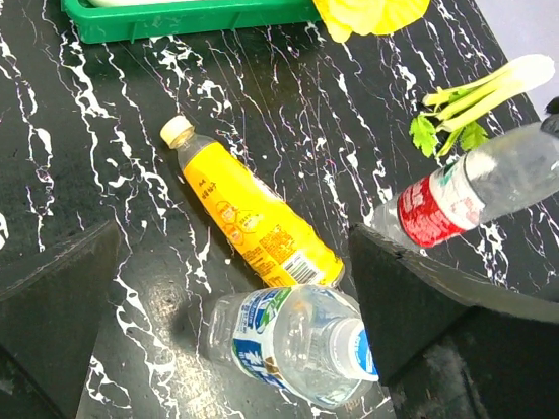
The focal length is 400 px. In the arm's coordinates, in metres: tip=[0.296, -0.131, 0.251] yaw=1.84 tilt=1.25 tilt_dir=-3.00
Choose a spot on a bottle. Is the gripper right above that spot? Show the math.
Bottle: at (282, 249)
Where the gripper would land: (139, 287)
Offset right in the picture ≈ 0.114 m
Offset up in the picture ≈ 0.033 m
Picture right, in the arm's axes = (cos(yaw), sin(yaw)) = (cos(1.84), sin(1.84)) = (-0.266, 0.964)
Picture up, in the arm's axes = (-sin(yaw), cos(yaw)) = (-0.964, -0.266)
Move = offset right * picture right + offset up * picture up = 0.114 * (-0.266, 0.964) + 0.033 * (-0.964, -0.266) = (-0.062, 0.101) m
Goal = tip + move = (0.296, -0.131) + (-0.062, 0.101) = (0.234, -0.030) m
Distance to move = sqrt((-0.062)^2 + 0.101^2) = 0.119 m
Lined up (within 0.02 m)? 0.119 >= 0.02, so no
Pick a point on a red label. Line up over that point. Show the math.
Red label: at (427, 225)
Where the gripper would land: (139, 287)
Offset right in the picture ≈ 0.251 m
Offset up in the picture ≈ 0.058 m
Picture right, in the arm's axes = (cos(yaw), sin(yaw)) = (cos(1.84), sin(1.84)) = (-0.266, 0.964)
Picture up, in the arm's axes = (-sin(yaw), cos(yaw)) = (-0.964, -0.266)
Move = offset right * picture right + offset up * picture up = 0.251 * (-0.266, 0.964) + 0.058 * (-0.964, -0.266) = (-0.123, 0.227) m
Goal = tip + move = (0.296, -0.131) + (-0.123, 0.227) = (0.173, 0.096) m
Distance to move = sqrt((-0.123)^2 + 0.227^2) = 0.258 m
Lined up before the move (within 0.02 m)? 0.258 >= 0.02, so no
